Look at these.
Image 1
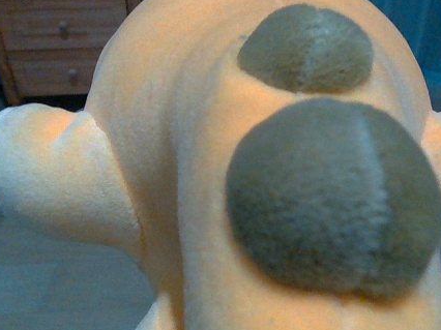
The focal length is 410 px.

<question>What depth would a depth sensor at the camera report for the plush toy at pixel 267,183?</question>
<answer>45 millimeters</answer>
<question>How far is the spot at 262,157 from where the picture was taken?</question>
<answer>47 millimeters</answer>
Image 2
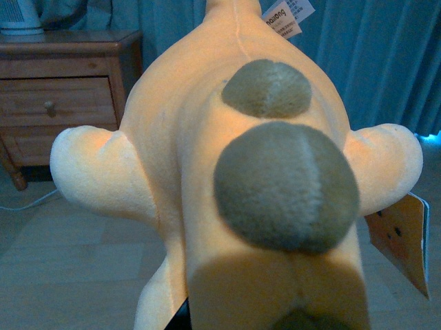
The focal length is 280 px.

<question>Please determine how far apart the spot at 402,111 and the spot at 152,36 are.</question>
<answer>1148 millimeters</answer>
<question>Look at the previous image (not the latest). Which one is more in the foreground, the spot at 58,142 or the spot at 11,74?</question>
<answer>the spot at 58,142</answer>
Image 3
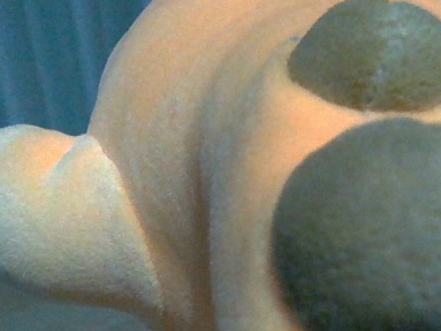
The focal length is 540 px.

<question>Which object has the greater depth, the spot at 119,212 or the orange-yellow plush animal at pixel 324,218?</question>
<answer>the spot at 119,212</answer>
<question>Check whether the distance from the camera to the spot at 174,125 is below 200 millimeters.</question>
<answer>yes</answer>
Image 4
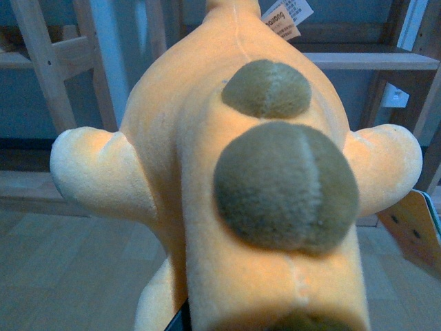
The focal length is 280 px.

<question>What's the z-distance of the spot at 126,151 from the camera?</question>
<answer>114 millimeters</answer>
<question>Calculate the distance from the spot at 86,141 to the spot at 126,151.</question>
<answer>20 millimeters</answer>
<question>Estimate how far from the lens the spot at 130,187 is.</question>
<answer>111 millimeters</answer>
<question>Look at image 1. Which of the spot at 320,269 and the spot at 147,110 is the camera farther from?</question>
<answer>the spot at 147,110</answer>
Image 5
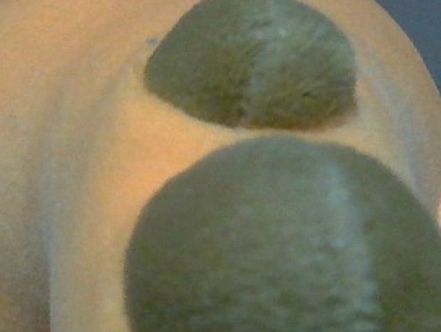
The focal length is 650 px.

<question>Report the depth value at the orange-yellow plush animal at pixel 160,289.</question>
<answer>48 millimeters</answer>
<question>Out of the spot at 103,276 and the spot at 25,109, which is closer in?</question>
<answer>the spot at 103,276</answer>
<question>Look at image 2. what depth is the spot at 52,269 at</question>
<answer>737 millimeters</answer>
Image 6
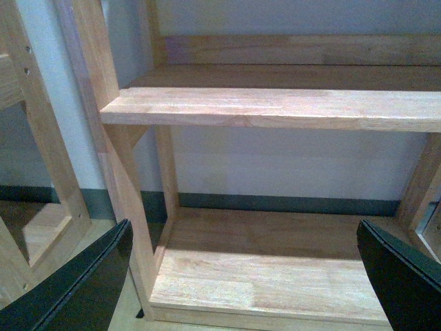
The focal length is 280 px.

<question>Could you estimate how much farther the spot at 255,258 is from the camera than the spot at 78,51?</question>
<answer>348 millimeters</answer>
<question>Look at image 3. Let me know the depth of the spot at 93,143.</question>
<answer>123 millimeters</answer>
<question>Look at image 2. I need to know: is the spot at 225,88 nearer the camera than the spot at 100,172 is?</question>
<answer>yes</answer>
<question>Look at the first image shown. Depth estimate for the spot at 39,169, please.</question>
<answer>115 millimeters</answer>
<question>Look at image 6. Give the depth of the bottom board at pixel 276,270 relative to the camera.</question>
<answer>625 millimeters</answer>
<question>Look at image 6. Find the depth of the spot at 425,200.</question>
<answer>654 millimeters</answer>
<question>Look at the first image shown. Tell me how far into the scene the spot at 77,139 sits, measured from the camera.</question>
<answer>114 millimeters</answer>
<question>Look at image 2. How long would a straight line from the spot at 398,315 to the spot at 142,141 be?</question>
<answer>753 millimeters</answer>
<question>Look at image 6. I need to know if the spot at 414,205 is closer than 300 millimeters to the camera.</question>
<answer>no</answer>
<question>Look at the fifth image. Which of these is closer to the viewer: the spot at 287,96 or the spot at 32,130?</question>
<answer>the spot at 287,96</answer>
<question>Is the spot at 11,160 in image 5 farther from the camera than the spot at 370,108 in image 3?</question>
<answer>yes</answer>
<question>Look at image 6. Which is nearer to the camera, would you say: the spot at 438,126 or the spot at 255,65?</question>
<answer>the spot at 438,126</answer>
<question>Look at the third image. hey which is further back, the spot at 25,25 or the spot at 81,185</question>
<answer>the spot at 25,25</answer>
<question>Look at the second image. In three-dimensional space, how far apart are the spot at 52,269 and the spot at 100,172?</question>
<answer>798 millimeters</answer>
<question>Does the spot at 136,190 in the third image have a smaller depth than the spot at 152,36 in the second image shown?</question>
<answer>yes</answer>
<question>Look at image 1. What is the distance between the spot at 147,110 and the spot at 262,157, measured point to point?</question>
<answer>59 millimeters</answer>
